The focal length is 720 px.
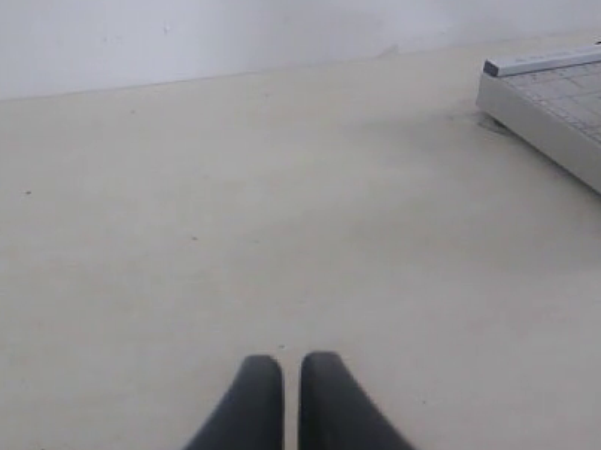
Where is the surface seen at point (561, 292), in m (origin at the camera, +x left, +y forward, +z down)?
(-0.152, 0.424, 0.040)

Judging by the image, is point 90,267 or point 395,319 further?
point 90,267

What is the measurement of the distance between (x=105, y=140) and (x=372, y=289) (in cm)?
26.7

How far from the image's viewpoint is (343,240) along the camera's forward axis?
0.463 metres

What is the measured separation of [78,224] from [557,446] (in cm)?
31.4

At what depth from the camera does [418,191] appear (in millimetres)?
515

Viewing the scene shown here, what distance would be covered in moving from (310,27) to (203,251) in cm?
32.4

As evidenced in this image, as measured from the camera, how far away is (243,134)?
1.907 feet

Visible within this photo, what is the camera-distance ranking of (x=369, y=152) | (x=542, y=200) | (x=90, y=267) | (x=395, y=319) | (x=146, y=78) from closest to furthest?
1. (x=395, y=319)
2. (x=90, y=267)
3. (x=542, y=200)
4. (x=369, y=152)
5. (x=146, y=78)

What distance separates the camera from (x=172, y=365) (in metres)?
0.366

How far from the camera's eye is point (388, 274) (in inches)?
17.09

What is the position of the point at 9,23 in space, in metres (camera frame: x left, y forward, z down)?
(0.241, 0.598, -0.167)

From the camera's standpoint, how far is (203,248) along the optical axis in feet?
1.479

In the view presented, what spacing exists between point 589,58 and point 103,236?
43.2cm

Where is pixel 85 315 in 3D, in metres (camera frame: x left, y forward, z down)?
(0.119, 0.396, 0.050)

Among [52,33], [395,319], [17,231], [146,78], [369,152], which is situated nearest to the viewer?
[395,319]

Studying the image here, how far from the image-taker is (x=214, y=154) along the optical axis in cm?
55.3

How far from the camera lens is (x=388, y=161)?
1.809ft

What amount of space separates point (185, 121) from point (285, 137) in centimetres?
8.8

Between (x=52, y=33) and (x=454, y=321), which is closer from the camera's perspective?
(x=454, y=321)

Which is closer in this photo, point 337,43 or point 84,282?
point 84,282

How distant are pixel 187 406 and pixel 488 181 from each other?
0.292 m

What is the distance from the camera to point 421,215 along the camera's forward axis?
1.603 ft
